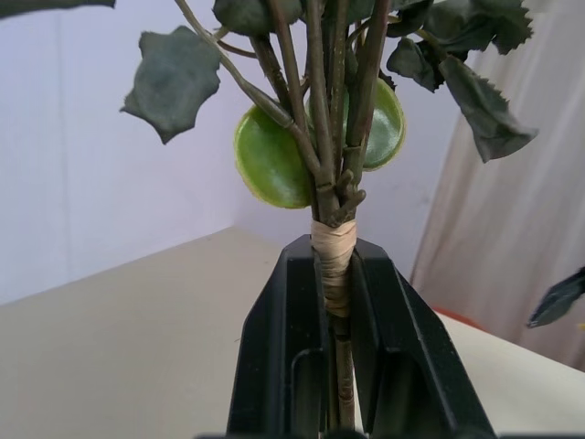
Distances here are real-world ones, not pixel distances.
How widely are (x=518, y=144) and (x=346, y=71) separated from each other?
0.166 feet

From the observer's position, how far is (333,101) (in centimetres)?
7.8

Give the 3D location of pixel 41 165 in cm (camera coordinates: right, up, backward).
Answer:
(-31.7, 7.0, -44.8)

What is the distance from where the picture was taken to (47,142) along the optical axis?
17.58 inches

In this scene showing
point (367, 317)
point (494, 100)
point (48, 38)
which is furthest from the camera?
point (48, 38)

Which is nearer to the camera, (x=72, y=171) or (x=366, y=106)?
(x=366, y=106)

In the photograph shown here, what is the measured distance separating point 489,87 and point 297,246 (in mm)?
65

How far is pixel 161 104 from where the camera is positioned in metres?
0.08

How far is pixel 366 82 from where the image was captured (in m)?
0.08

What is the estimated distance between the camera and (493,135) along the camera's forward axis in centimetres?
9.2

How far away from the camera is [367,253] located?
8.4 cm

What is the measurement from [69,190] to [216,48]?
0.50m

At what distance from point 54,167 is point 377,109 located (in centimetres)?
50.0

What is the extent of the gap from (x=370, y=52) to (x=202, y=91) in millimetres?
38

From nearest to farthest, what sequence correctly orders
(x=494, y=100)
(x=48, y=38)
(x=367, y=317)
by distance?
(x=367, y=317), (x=494, y=100), (x=48, y=38)

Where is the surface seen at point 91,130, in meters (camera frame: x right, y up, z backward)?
(-0.274, 0.124, -0.487)

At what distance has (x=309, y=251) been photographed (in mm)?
84

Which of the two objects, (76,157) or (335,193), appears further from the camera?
(76,157)

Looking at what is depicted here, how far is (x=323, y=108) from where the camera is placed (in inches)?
3.02

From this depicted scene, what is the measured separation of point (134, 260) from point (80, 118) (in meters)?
0.25

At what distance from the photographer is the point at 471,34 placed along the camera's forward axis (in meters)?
0.09

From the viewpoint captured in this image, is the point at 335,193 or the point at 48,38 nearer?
the point at 335,193

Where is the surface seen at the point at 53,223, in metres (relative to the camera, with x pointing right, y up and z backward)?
(-0.324, -0.004, -0.481)
